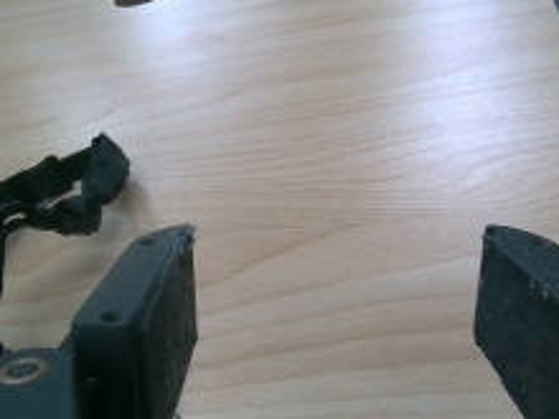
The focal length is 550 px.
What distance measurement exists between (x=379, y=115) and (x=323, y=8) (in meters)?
0.117

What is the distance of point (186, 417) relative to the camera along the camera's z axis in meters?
0.145

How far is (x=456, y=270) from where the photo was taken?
0.161 meters

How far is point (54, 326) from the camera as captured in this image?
0.181 metres

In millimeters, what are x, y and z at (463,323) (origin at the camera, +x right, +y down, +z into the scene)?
(50, 31, 147)

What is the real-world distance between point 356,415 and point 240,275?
2.45 inches

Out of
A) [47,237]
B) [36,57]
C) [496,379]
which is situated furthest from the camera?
[36,57]

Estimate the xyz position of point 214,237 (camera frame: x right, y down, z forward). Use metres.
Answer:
(-0.023, 0.010, 0.196)

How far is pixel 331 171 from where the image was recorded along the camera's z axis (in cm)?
20.8

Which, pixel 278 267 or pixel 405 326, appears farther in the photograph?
pixel 278 267

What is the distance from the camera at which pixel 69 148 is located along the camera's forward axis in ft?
0.870

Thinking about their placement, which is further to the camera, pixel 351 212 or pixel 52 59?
pixel 52 59

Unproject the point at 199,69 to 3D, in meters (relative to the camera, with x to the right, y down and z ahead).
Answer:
(-0.042, -0.073, 0.296)

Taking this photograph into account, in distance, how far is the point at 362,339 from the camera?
0.151 meters

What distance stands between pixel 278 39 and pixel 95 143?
12.5cm

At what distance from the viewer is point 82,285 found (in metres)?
0.193

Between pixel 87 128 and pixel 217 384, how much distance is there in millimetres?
170

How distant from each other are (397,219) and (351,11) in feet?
0.548

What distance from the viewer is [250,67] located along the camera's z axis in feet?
0.934

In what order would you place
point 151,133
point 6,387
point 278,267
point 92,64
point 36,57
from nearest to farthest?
point 6,387, point 278,267, point 151,133, point 92,64, point 36,57

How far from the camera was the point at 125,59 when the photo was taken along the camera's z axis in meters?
0.326

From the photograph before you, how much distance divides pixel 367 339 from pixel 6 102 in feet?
0.871
